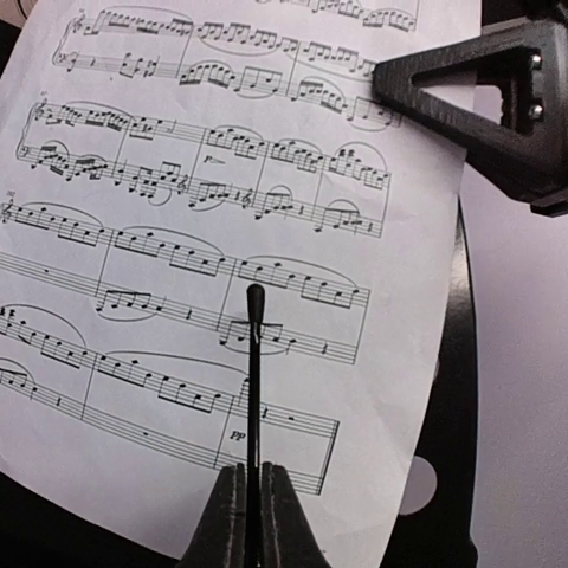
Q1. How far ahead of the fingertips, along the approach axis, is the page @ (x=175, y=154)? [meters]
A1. 0.093

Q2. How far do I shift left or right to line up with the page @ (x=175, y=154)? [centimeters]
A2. 3.0 to the left

